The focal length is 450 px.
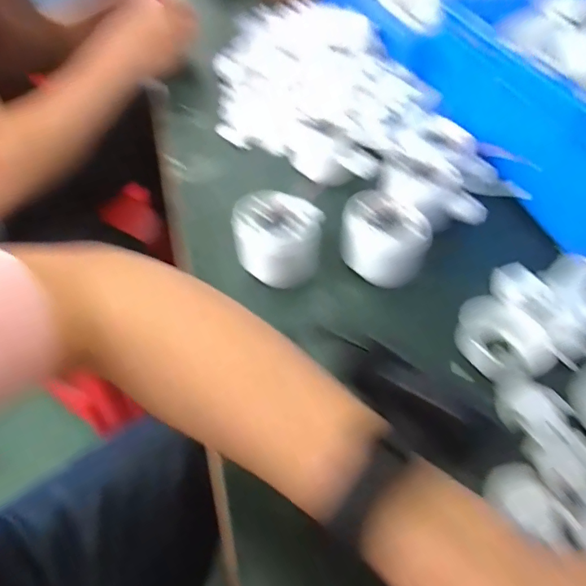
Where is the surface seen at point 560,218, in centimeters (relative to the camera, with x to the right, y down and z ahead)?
(24.5, -6.8, 40.9)

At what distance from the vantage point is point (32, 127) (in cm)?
49.0

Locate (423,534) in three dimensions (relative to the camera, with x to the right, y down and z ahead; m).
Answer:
(0.045, 0.084, 0.154)

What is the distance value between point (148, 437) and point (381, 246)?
34.0 centimetres

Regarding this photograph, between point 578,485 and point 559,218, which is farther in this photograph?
point 559,218

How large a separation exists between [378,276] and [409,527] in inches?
9.75

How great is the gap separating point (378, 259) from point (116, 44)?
16.46 inches

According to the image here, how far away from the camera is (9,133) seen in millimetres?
479

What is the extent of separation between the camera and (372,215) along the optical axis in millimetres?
366

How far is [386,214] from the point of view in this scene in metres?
0.372

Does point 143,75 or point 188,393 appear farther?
point 143,75

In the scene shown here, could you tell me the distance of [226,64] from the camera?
23.61 inches

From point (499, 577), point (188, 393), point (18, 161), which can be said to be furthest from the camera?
point (18, 161)

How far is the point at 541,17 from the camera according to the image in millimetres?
509

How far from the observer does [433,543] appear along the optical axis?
153 mm

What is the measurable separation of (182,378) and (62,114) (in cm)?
44.0

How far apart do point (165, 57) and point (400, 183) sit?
0.363 meters

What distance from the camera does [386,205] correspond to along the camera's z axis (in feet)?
1.235

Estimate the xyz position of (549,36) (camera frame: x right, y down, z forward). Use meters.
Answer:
(0.277, -0.277, 0.483)

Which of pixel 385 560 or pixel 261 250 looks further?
pixel 261 250

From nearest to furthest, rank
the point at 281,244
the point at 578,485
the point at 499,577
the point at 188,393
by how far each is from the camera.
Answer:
the point at 499,577 < the point at 188,393 < the point at 578,485 < the point at 281,244

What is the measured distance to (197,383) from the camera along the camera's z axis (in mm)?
196

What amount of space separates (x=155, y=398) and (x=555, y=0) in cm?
61.3
